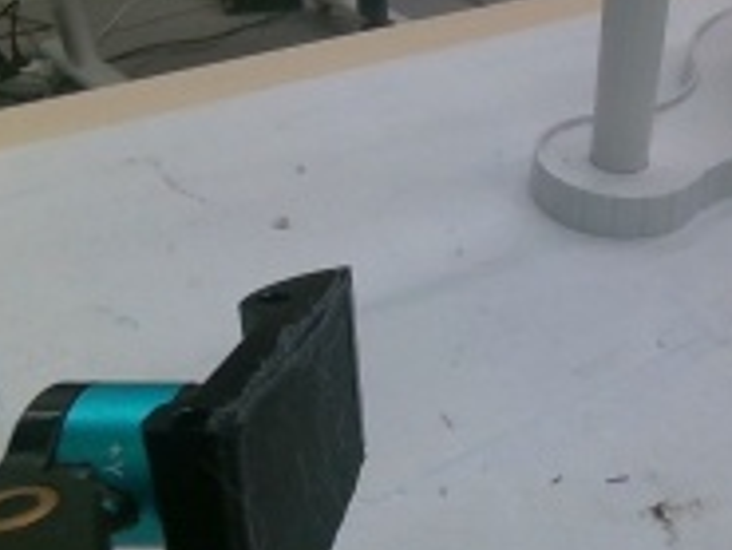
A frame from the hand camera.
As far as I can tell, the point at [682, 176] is 11 inches from the camera.
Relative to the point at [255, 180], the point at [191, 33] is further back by 66 inches.
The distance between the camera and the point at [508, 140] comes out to 13 inches.
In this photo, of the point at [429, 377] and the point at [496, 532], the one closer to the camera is the point at [496, 532].
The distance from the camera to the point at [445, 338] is 9 inches.
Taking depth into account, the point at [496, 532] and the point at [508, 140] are 7 inches apart.
